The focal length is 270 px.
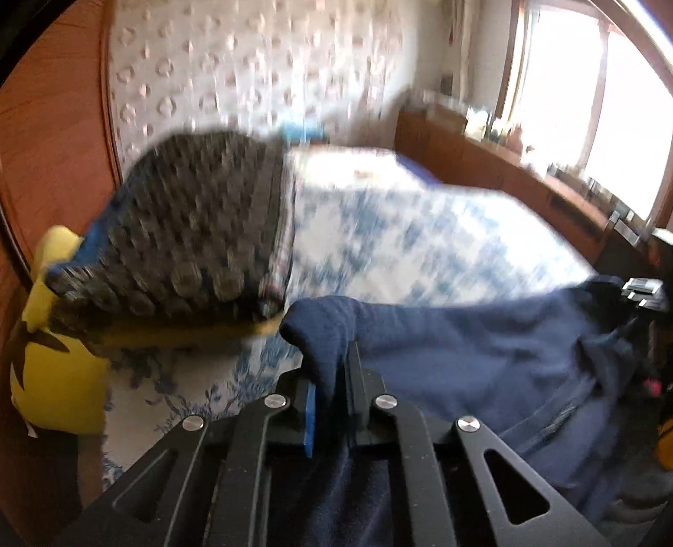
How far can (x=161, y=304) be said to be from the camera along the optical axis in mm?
118

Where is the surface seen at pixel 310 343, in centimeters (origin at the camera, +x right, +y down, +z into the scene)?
(-1.1, 3.0, 11.3)

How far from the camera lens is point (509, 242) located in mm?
327

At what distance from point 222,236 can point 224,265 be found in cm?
3.5

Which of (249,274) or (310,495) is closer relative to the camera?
(310,495)

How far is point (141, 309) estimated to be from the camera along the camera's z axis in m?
0.115

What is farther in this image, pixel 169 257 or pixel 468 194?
pixel 468 194

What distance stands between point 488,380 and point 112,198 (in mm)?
363

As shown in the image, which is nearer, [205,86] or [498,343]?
[498,343]

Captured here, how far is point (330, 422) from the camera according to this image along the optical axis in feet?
0.311

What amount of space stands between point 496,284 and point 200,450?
0.289 metres

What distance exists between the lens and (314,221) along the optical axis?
0.280 m

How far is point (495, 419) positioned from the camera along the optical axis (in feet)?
0.439

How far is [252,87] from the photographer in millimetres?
1456

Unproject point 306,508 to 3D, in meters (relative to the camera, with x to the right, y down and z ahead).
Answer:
(-0.012, 0.102, 0.082)

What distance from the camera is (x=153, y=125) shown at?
1.325 m

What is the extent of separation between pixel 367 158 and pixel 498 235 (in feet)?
3.728

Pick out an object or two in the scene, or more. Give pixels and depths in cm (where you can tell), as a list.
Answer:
- yellow cushion [57,384]
- folded dark patterned cloth [199,237]: 16.5 cm
- cluttered wooden sideboard [533,184]: 110.7 cm
- navy blue garment [468,348]: 17.7 cm
